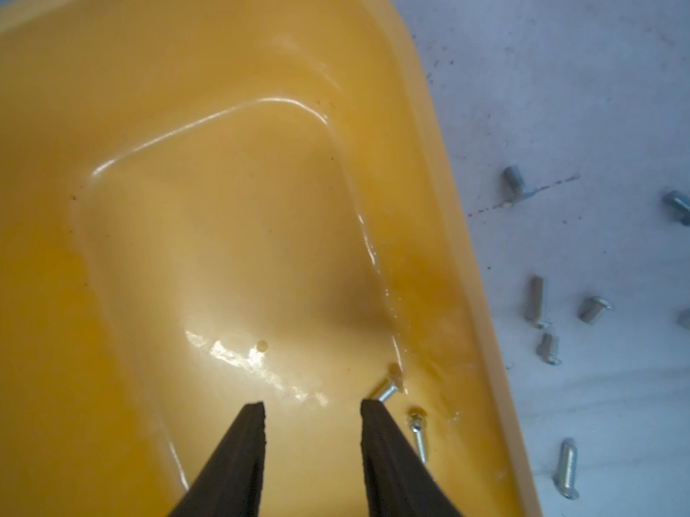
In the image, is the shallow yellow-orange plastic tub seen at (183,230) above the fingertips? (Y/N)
Y.

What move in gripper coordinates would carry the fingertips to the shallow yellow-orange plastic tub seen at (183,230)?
Left by 64 millimetres, up by 33 millimetres, forward by 72 millimetres.

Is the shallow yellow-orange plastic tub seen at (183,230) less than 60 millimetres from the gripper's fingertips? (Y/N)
N.

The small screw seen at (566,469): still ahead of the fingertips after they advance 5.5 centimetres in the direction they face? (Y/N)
N.

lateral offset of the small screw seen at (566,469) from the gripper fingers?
Right by 132 millimetres.

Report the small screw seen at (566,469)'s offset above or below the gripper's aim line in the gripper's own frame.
Down by 72 millimetres.

